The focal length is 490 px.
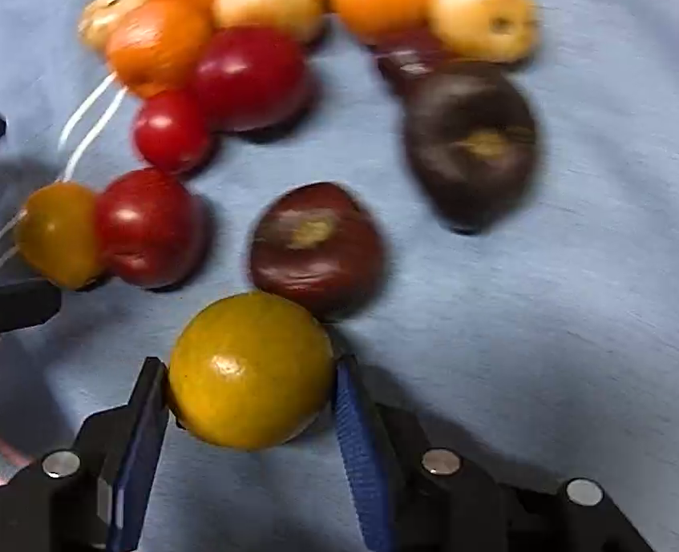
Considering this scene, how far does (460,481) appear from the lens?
7.4cm

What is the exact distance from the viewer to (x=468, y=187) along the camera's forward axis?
0.132 meters

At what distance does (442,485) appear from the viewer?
0.073 metres

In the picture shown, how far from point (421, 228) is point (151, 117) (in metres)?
0.101

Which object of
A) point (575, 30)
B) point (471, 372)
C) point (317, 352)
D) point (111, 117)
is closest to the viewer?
point (317, 352)

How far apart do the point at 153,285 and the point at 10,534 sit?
107 millimetres

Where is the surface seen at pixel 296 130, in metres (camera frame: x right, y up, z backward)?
(-0.015, 0.053, -0.173)

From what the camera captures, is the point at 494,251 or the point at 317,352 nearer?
the point at 317,352

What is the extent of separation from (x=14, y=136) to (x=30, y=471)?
0.217 m

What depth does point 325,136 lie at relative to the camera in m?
0.170

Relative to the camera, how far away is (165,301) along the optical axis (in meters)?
0.162

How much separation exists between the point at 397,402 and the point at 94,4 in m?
0.225

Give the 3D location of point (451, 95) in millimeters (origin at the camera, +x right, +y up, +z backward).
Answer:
(33, 49, -129)

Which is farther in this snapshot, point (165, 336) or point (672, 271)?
point (165, 336)

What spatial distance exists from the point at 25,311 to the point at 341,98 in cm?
13.0

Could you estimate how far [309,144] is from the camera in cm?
17.0

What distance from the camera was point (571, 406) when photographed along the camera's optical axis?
0.125 meters

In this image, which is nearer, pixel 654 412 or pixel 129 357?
pixel 654 412

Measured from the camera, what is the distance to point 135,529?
0.070m

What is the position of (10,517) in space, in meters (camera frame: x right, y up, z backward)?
(-0.045, -0.036, -0.053)

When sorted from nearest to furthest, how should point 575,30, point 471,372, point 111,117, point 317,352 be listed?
1. point 317,352
2. point 471,372
3. point 575,30
4. point 111,117

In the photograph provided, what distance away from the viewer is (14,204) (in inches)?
7.60

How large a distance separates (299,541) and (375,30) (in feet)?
0.551
